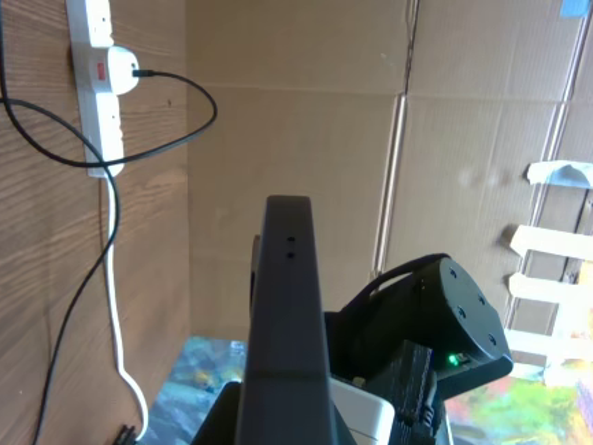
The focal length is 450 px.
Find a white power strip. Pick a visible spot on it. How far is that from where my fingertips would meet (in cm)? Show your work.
Where the fingertips would meet: at (255, 404), depth ≈ 9.5 cm
White power strip: at (104, 62), depth ≈ 47.9 cm
Ahead = object depth - fingertip depth = 47.9 - 9.5 = 38.4 cm
Right of the fingertips ≈ -16.7 cm
Down from the fingertips ≈ -23.4 cm
Total distance = √(ahead² + right² + down²) = √(38.4² + (-16.7)² + (-23.4)²) = 48.0 cm
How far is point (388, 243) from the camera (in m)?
0.975
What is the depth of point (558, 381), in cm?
102.3
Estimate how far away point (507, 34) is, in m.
0.818
